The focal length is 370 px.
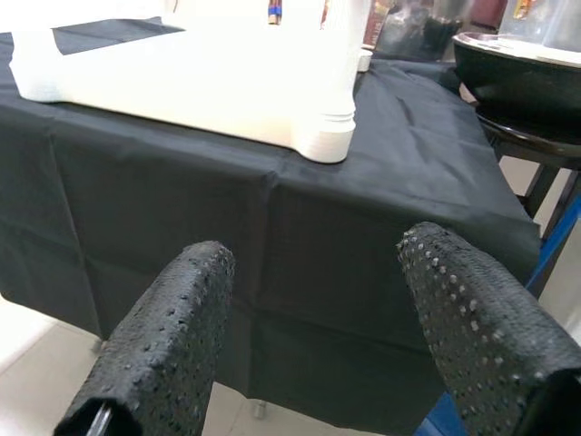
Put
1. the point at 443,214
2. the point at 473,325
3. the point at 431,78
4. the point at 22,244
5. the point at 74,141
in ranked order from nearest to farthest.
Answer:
the point at 473,325, the point at 443,214, the point at 74,141, the point at 22,244, the point at 431,78

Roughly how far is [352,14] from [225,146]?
0.561 feet

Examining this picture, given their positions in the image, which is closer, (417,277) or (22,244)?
(417,277)

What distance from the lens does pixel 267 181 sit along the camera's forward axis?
346 millimetres

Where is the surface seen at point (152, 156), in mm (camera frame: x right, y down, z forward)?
(-141, -62, 374)

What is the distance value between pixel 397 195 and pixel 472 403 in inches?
10.93

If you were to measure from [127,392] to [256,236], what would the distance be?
1.052 feet

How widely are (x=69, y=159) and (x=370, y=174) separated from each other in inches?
12.91

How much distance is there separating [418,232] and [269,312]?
0.348m

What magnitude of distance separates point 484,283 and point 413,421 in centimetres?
46.5

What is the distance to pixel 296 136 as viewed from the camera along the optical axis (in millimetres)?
375

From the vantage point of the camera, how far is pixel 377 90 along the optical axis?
1.971 ft

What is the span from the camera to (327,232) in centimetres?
34.8

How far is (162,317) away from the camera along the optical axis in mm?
65

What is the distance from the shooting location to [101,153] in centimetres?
39.2

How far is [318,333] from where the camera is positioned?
1.369 feet

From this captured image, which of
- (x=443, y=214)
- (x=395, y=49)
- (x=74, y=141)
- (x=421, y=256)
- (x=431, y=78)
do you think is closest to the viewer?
(x=421, y=256)

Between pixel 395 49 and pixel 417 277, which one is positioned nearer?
pixel 417 277

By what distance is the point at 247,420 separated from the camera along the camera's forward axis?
2.677 ft

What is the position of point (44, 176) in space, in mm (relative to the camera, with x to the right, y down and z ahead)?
(-289, -48, 431)

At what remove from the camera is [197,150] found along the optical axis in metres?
0.371

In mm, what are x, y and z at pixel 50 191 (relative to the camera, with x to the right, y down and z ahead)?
(-288, -32, 440)
